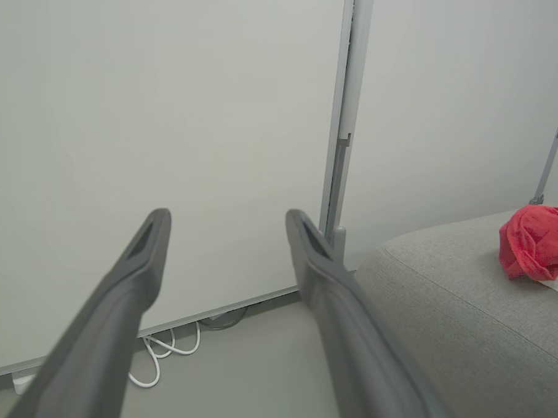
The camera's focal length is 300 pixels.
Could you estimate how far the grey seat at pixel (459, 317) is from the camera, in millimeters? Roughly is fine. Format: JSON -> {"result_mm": 448}
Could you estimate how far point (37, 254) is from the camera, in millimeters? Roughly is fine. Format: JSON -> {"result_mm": 502}
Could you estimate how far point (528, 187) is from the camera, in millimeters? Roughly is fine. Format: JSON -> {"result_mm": 1392}
